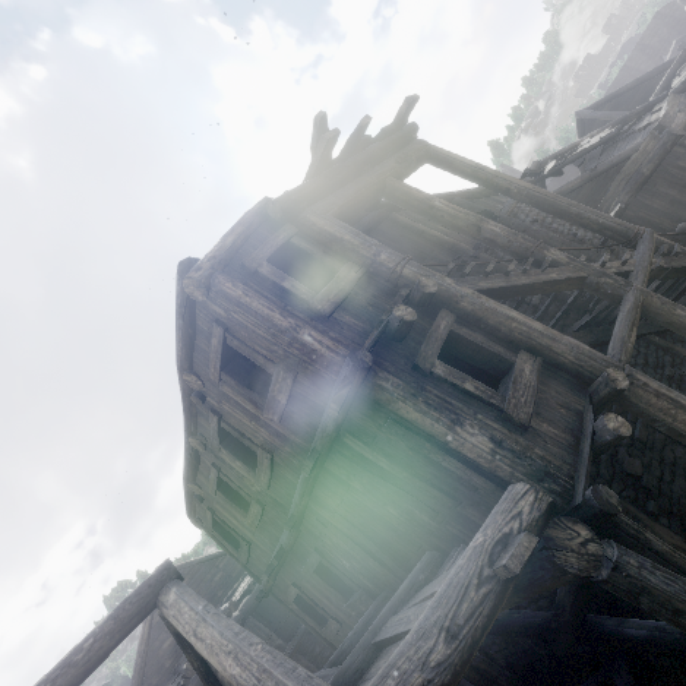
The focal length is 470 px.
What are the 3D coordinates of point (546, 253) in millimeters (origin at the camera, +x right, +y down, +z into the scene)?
(3550, -1585, 8352)

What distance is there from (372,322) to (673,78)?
76.0 feet

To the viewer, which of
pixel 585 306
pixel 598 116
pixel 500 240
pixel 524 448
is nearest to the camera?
pixel 524 448

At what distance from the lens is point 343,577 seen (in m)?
9.20

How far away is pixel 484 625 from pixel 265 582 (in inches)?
370

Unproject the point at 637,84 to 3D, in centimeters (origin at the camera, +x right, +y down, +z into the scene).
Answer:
(1581, -1403, 2562)

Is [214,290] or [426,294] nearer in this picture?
[214,290]

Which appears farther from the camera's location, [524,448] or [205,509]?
[205,509]

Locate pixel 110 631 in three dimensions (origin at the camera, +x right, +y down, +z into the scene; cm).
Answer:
(-341, 419, 680)

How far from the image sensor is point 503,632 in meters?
7.36

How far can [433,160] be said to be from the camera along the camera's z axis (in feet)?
34.6

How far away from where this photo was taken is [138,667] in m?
17.7

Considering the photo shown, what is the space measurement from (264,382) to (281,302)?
1541mm

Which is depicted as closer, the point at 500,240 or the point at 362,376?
the point at 362,376

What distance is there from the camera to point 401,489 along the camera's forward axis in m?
6.54

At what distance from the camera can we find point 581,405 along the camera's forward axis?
6.26 meters

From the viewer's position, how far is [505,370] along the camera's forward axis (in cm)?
667

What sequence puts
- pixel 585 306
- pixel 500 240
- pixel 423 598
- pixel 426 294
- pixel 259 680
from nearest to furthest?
1. pixel 259 680
2. pixel 423 598
3. pixel 426 294
4. pixel 500 240
5. pixel 585 306

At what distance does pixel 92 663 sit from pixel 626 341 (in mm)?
8936

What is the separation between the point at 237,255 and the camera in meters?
6.89

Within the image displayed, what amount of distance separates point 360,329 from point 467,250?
5928 mm

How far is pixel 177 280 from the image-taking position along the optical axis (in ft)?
21.8

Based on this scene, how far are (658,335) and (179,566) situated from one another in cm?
1982
